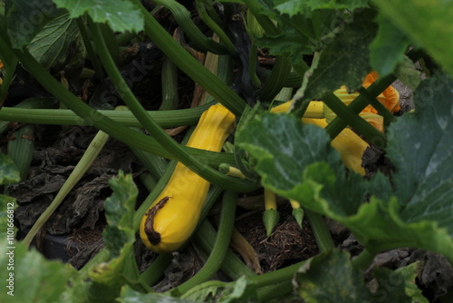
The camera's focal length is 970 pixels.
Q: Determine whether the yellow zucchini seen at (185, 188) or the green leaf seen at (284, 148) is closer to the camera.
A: the green leaf
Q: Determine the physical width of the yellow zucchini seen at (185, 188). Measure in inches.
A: 2.1 inches
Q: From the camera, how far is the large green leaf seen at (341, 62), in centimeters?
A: 106.8 centimeters
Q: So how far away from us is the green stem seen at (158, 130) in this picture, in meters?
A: 1.165 meters
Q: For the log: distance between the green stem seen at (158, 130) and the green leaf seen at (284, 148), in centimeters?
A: 25.1 centimeters
